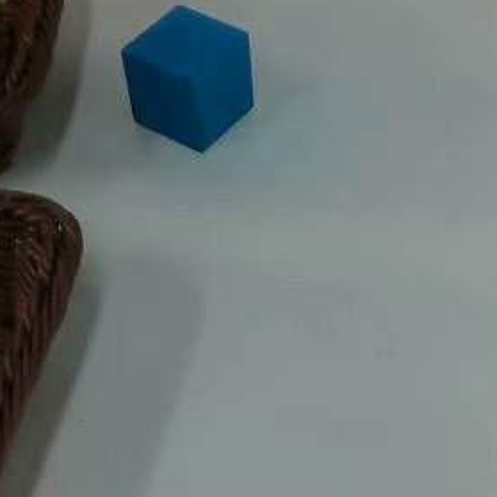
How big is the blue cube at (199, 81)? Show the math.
Actual size ≈ 7.6 cm
Edge pixels: (126, 47), (252, 106)
Size in pixels = √((252 − 126)² + (106 − 47)²) = 139 px
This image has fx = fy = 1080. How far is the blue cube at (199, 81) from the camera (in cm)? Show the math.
Distance = focal length × actual size / size in pixels = 1080 × 7.6 / 139 = 59.1 cm
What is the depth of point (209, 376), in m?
0.487
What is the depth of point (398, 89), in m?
0.612
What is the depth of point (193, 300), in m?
0.517
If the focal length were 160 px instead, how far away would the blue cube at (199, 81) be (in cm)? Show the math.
Distance = focal length × actual size / size in pixels = 160 × 7.6 / 139 = 8.7 cm
